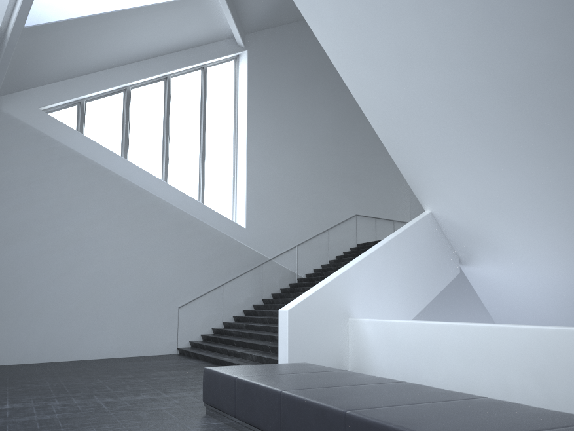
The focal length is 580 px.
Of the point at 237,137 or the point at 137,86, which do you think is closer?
the point at 137,86

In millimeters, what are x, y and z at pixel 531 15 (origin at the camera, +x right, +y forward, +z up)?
(3212, 7623, 2630)

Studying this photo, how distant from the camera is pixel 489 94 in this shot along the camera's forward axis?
31.2 feet

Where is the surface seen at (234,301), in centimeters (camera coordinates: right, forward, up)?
(-158, 1753, -260)

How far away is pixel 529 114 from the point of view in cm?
918

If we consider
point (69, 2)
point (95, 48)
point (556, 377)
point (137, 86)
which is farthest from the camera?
point (137, 86)

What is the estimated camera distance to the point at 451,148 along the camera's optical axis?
11.6m

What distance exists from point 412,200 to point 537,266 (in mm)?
11025

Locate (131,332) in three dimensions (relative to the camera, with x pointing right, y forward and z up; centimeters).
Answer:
(-408, 1522, -306)

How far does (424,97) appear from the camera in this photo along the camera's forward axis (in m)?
10.9

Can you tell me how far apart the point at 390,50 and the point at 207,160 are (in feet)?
29.3

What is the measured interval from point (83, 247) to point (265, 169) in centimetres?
658

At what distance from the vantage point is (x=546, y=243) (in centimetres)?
1198

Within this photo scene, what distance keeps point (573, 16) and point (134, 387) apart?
844 cm

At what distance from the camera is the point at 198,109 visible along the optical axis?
18.2 meters

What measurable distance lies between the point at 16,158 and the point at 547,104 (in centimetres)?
1151

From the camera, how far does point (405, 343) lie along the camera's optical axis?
9.81 metres

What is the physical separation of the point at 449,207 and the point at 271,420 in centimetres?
953

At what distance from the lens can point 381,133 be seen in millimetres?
13297

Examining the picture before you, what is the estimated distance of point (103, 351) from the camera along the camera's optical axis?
48.1 ft

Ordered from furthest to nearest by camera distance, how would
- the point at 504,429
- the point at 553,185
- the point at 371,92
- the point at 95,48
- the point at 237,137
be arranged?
the point at 237,137 → the point at 95,48 → the point at 371,92 → the point at 553,185 → the point at 504,429

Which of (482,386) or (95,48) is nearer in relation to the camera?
(482,386)
